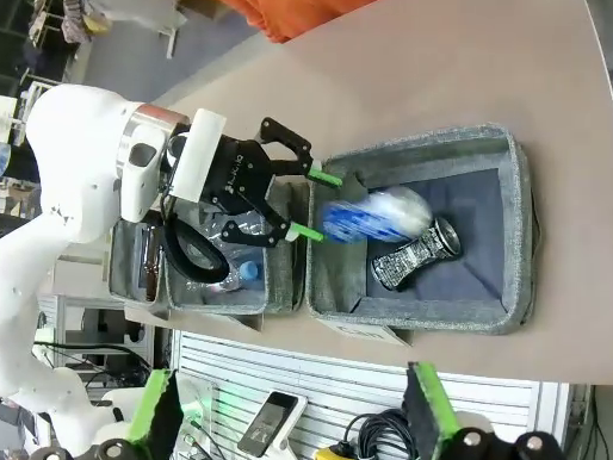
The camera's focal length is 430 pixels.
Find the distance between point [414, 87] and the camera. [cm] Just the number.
60

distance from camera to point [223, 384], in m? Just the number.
1.01

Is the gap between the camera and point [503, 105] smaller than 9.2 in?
No

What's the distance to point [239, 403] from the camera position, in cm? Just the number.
96

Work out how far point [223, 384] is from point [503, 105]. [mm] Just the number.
876

